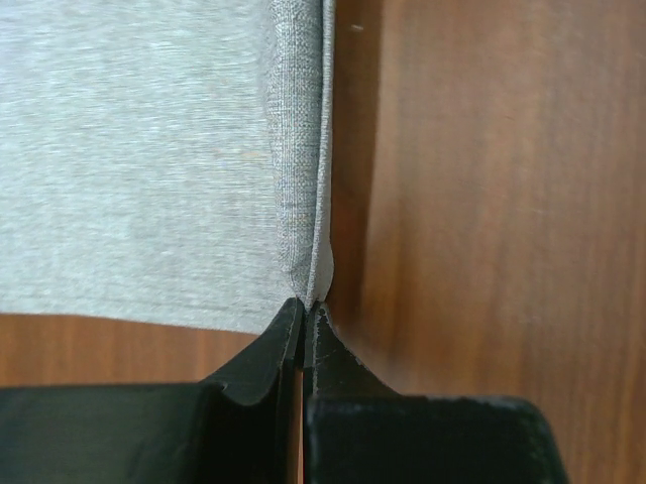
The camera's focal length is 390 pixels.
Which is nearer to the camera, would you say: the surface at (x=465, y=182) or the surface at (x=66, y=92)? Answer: the surface at (x=465, y=182)
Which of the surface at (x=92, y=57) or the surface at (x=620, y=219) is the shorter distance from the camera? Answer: the surface at (x=620, y=219)
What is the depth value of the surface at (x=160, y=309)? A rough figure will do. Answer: about 198 millimeters
